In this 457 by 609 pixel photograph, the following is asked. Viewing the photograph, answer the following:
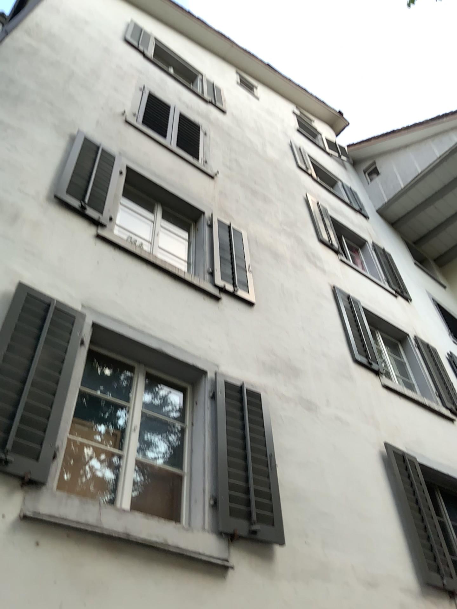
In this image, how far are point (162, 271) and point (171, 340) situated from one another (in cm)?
89

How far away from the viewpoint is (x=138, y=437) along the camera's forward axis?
12.4 ft

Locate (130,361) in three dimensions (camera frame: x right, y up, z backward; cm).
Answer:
(-81, -48, -421)

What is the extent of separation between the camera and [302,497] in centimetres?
420

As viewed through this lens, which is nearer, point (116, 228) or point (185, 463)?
point (185, 463)

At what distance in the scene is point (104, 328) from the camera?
4027 millimetres

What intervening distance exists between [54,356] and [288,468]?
2145 mm

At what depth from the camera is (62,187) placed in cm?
473

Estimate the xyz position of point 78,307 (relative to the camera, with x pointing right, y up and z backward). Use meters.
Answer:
(-1.17, -0.03, -3.94)

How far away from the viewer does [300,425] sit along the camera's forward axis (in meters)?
4.75

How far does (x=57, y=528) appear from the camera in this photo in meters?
2.84

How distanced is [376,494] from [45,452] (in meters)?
3.24

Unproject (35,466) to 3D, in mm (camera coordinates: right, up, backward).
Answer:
(-1116, -940, -2932)

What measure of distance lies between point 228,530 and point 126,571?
0.83 meters

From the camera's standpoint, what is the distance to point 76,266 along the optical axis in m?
4.22

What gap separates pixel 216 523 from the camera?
3.51 m

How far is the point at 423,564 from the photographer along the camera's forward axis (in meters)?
4.59

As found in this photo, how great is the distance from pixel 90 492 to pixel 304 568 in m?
1.66

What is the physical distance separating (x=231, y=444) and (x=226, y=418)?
0.23 meters
